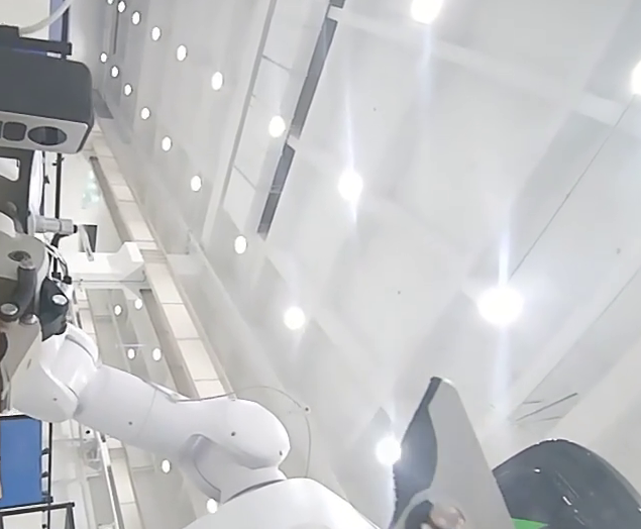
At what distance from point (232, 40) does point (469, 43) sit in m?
3.228

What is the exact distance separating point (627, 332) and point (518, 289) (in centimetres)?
81.5

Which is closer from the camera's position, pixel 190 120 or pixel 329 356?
pixel 329 356

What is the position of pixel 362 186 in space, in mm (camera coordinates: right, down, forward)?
(407, -788, 5528)

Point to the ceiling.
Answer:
(470, 119)

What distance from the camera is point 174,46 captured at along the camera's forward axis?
25.122 ft

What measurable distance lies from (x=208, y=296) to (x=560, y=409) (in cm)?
440.0

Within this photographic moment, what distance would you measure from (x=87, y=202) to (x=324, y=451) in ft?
16.913

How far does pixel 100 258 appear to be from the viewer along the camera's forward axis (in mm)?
6935

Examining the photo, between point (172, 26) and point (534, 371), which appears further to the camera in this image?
point (172, 26)

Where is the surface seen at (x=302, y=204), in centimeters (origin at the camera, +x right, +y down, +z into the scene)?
(-22.5, -70.1, 609.1)

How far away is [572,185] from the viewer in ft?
14.377

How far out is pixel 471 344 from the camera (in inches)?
188.36

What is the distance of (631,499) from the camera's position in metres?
0.521

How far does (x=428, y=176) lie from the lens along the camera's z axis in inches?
200.46

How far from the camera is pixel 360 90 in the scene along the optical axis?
558.0 centimetres

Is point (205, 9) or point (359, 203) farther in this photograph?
point (205, 9)

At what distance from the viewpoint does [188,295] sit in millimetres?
7175
